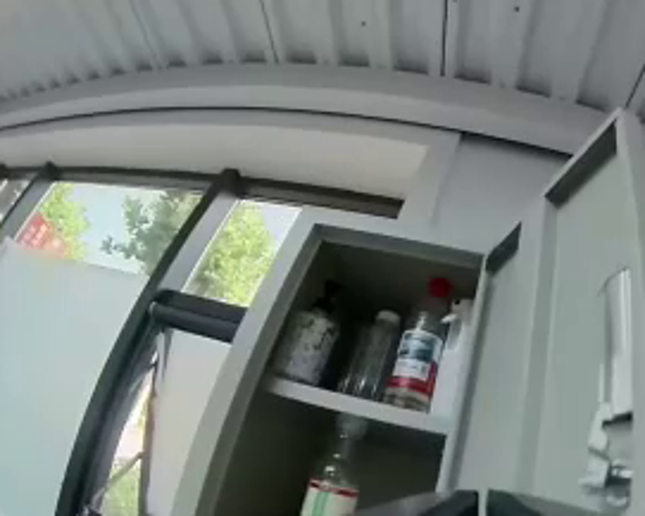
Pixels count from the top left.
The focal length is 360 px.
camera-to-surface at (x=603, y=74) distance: 0.98 metres
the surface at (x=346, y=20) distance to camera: 1.35 metres
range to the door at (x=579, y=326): 0.19 metres
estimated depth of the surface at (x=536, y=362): 0.22 metres
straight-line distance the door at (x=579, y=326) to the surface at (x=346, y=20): 1.51 metres
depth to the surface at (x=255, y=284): 1.54 metres
